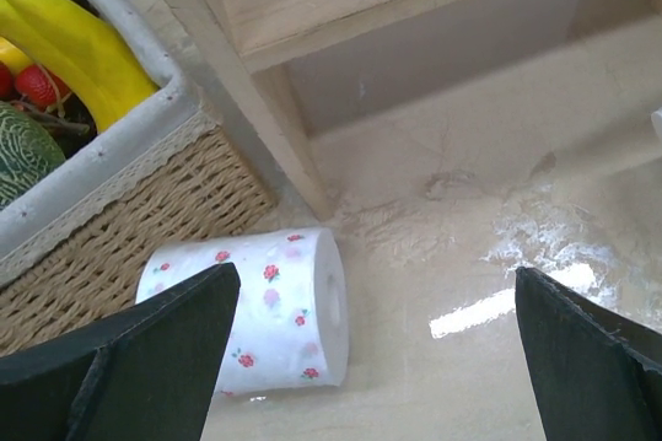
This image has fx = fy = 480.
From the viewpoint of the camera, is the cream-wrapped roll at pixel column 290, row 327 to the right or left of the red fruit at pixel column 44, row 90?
Right.
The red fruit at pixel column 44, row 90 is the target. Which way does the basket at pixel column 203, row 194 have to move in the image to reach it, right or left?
Left.
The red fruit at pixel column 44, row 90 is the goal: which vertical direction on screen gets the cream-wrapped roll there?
Up.
